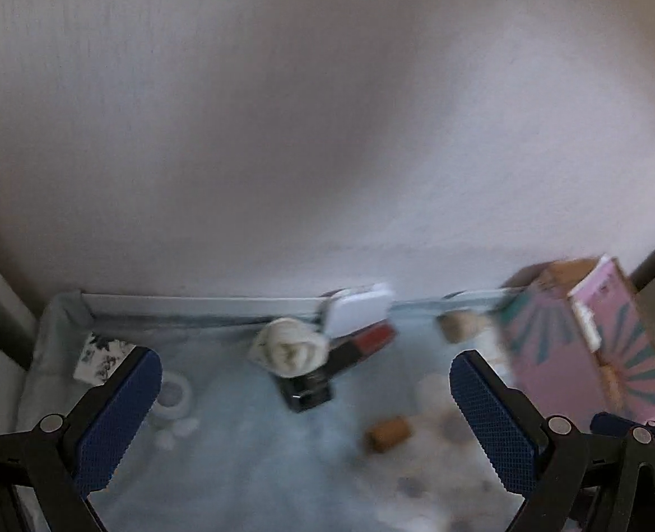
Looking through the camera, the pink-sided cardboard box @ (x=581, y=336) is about 28 centimetres away.
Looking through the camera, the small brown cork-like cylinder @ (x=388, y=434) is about 29 centimetres away.
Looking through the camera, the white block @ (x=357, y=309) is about 31 centimetres away.
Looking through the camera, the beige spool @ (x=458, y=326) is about 35 centimetres away.
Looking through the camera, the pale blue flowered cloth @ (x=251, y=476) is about 28 centimetres away.
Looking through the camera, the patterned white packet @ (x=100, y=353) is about 25 centimetres away.
